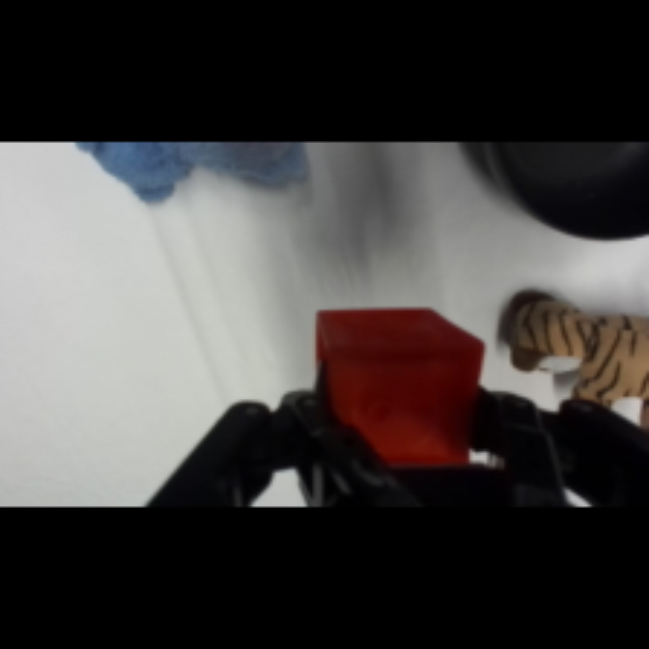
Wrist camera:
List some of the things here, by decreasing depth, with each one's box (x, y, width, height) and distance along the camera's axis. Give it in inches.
black bowl: [484, 142, 165, 98], 10.5 in
tiger toy: [510, 293, 139, 116], 9.9 in

